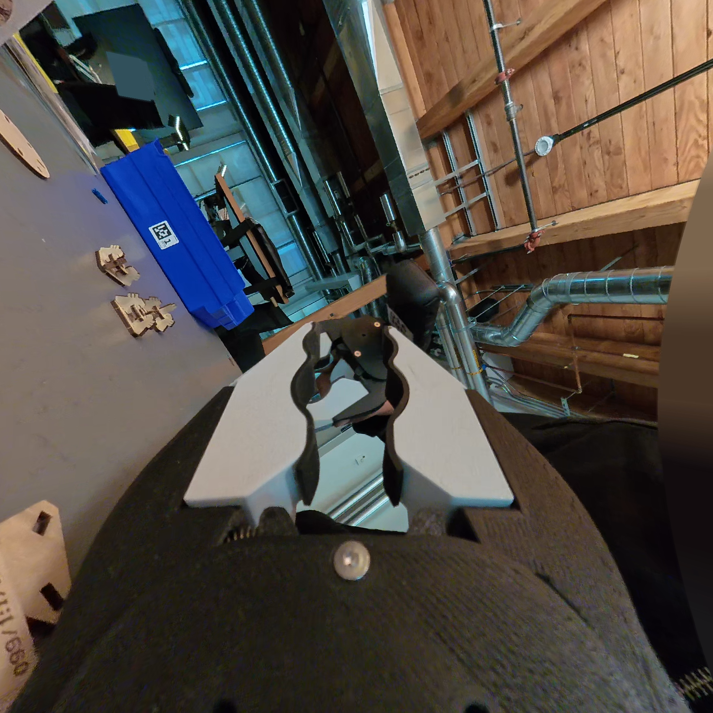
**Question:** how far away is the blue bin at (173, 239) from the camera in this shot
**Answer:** 1.6ft

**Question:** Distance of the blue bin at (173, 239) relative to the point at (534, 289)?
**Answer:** 8.1ft

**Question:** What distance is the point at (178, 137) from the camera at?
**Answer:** 10.2ft

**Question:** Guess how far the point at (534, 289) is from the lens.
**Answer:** 7.5ft

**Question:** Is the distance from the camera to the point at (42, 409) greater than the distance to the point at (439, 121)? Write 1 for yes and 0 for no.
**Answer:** 0

